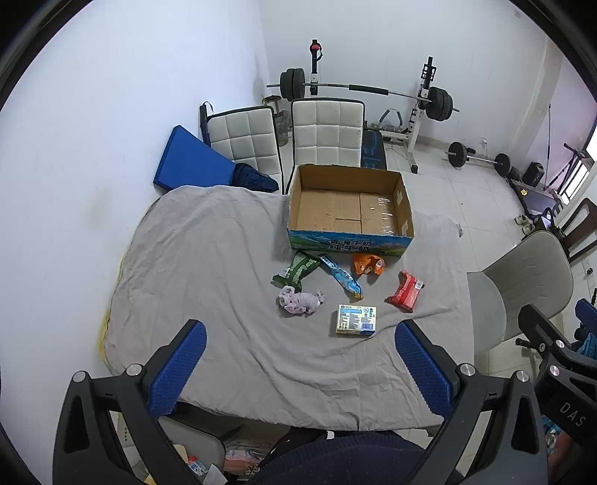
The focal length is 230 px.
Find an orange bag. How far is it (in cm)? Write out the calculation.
Position in the image: (365, 263)
Edges: (353, 264), (384, 264)
Size in the image = 384 − 353 = 31 px
Actual size ≈ 8.0 cm
Distance from the camera = focal length × actual size ÷ size in the image = 230 × 8.0 ÷ 31 = 59.4 cm
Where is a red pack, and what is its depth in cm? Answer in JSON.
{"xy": [409, 288], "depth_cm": 52.4}
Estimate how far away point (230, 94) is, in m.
1.14
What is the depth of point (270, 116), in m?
0.97
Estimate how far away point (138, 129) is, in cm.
56.3
